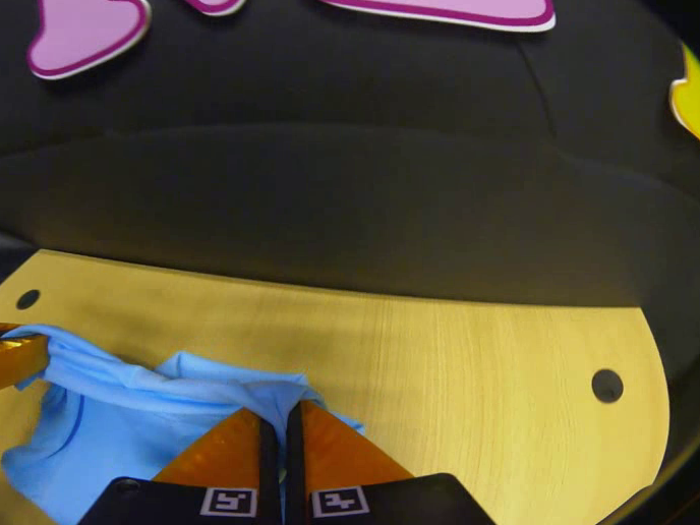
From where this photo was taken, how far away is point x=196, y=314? around 37.2 cm
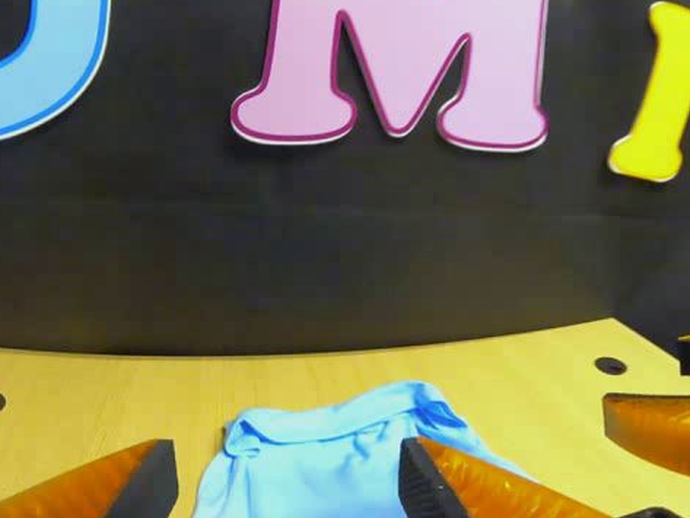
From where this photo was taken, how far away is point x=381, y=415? around 46.6 cm
